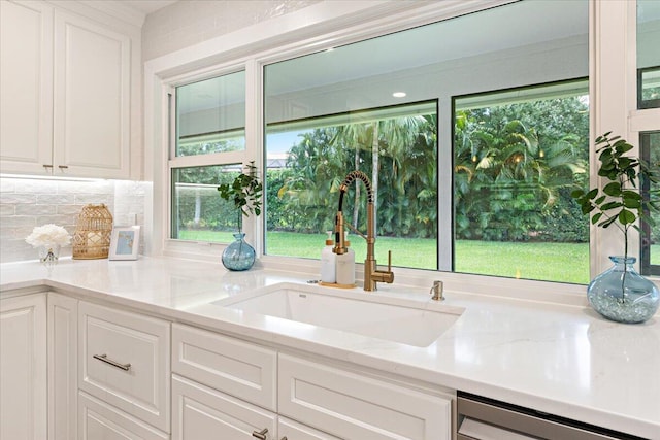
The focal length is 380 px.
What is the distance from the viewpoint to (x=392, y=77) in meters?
1.79

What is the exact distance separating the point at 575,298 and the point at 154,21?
2753 millimetres

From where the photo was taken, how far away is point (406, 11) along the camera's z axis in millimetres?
1585

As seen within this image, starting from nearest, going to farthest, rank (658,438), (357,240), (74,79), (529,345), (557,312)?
(658,438)
(529,345)
(557,312)
(357,240)
(74,79)

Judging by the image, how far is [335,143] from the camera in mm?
1887

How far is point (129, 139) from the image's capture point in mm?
2443

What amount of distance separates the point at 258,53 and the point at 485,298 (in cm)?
165

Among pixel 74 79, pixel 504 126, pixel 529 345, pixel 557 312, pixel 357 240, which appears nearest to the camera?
pixel 529 345

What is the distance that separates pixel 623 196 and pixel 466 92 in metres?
0.76

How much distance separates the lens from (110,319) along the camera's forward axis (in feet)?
4.72

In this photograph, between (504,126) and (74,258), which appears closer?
(504,126)

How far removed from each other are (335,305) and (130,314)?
75 centimetres

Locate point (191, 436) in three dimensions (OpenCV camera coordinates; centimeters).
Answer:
(-43, 67, 118)

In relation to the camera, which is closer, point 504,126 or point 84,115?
point 504,126

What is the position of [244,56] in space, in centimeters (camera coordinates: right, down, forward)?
(-47, -90, 209)

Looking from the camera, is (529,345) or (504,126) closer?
(529,345)

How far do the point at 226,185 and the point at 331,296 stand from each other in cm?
80

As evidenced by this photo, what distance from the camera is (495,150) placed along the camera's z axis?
1.50 metres

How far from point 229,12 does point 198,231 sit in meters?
1.27

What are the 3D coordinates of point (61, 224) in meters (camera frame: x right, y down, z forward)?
(-1.69, 0.03, 2.40)

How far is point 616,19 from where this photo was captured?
46.8 inches

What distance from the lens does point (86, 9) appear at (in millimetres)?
2213

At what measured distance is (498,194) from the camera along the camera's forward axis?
150 centimetres
